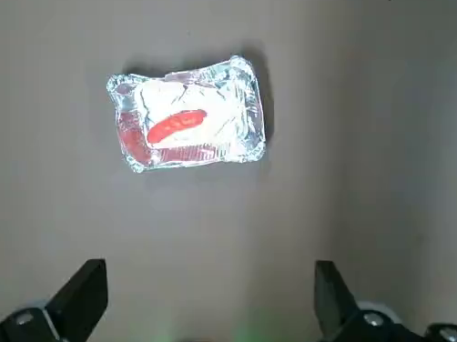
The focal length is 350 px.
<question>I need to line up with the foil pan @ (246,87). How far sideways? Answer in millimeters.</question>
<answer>right 23 mm</answer>
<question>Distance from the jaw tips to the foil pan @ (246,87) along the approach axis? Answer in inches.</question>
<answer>15.5 in</answer>
